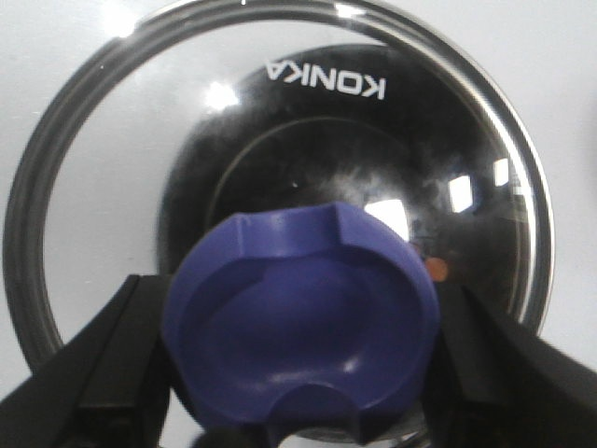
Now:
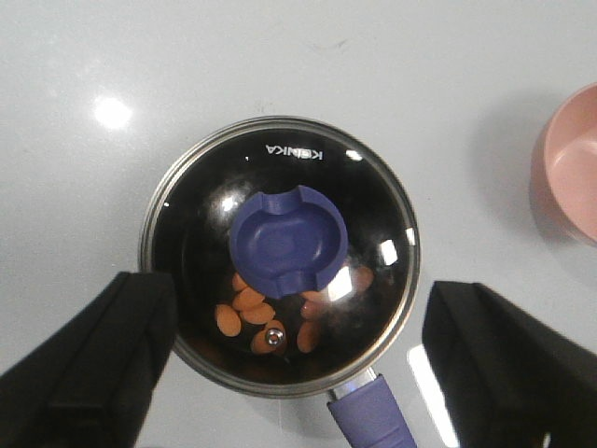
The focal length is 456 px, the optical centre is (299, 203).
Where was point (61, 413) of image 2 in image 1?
on the gripper
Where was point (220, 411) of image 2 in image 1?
hidden
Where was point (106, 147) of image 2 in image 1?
hidden
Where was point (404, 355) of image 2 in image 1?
hidden
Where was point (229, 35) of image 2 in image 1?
out of view
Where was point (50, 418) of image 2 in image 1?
on the gripper
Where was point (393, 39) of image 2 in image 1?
out of view
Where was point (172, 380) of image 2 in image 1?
hidden
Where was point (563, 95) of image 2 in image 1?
out of view
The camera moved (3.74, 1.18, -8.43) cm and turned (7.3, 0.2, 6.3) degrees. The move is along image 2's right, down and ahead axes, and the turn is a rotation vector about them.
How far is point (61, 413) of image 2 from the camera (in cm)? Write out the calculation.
Same point in image 1: it moves with the camera, so can't triangulate
Depth ≈ 6.7 cm
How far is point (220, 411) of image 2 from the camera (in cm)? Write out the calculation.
Same point in image 1: hidden, so can't triangulate
Depth ≈ 34.5 cm
